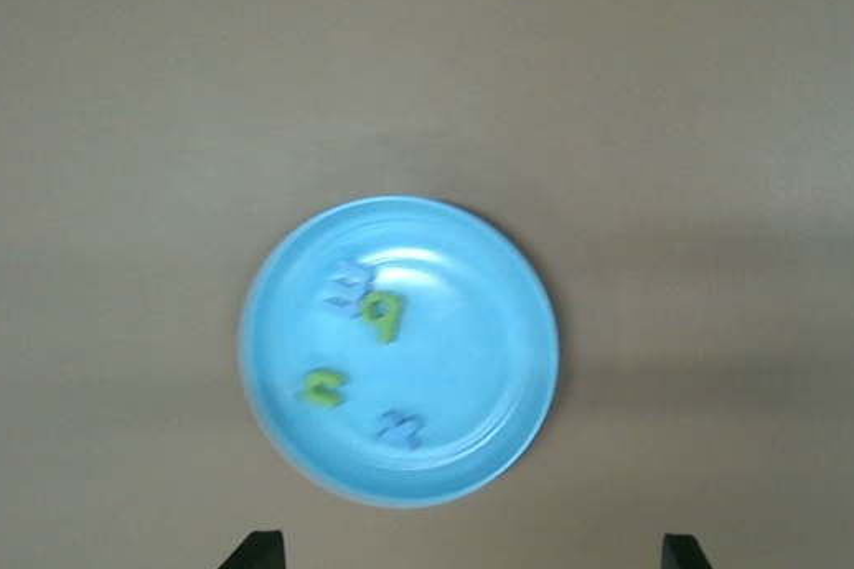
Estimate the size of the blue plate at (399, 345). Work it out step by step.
True span ≈ 20.1 cm
Edge pixels: (239, 351), (558, 351)
Span in pixels = 558 - 239 = 319 px
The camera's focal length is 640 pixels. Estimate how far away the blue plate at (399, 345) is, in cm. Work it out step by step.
Depth = focal length × true span / span in pixels = 640 × 20.1 / 319 = 40.3 cm
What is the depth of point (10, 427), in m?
0.452
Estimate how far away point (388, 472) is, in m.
0.430
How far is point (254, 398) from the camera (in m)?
0.407
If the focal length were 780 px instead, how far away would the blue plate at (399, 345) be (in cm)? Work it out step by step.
Depth = focal length × true span / span in pixels = 780 × 20.1 / 319 = 49.1 cm
